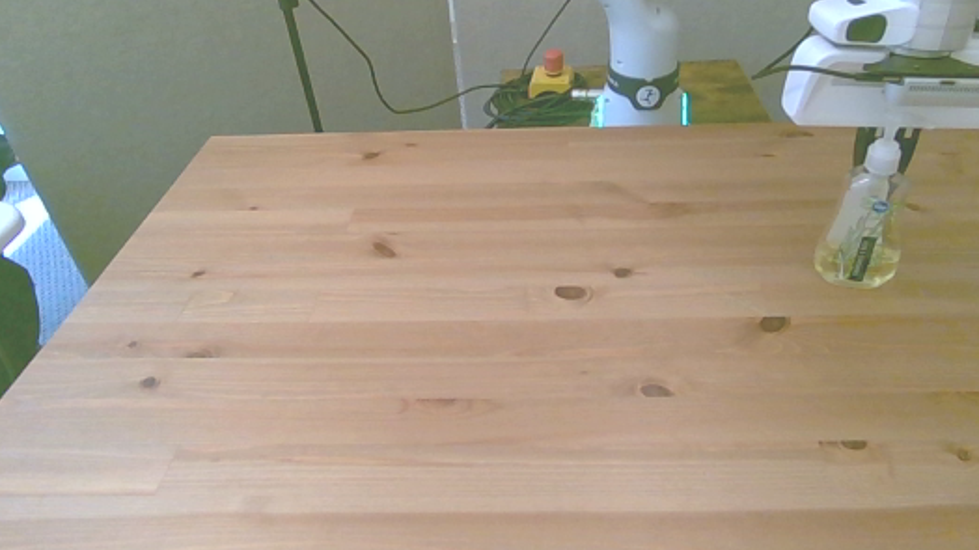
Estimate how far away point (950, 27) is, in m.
0.590
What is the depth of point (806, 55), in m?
0.633
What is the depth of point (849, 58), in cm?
62.3
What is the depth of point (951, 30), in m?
0.591
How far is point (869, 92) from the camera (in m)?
0.642
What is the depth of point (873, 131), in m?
0.666
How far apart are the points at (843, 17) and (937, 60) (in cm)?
9.0
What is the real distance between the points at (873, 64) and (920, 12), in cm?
5.7
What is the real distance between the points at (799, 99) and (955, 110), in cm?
14.1
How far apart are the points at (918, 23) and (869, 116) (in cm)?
9.2
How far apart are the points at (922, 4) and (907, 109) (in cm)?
10.0
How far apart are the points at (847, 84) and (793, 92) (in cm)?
4.5
